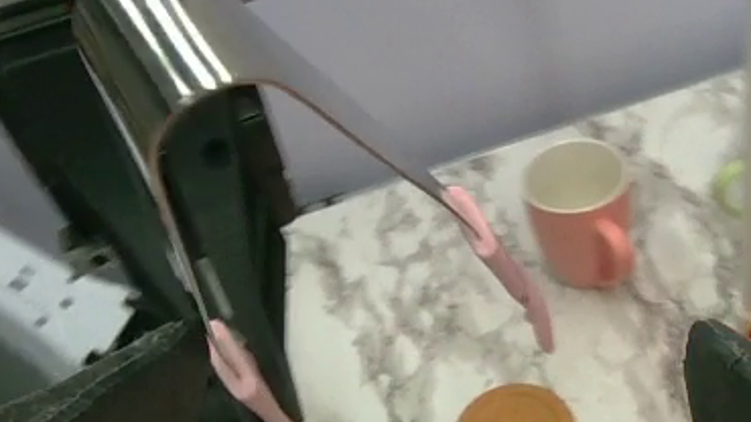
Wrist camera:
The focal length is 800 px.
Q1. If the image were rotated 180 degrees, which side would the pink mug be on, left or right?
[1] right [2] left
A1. 2

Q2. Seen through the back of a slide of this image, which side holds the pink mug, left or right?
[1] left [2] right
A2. 1

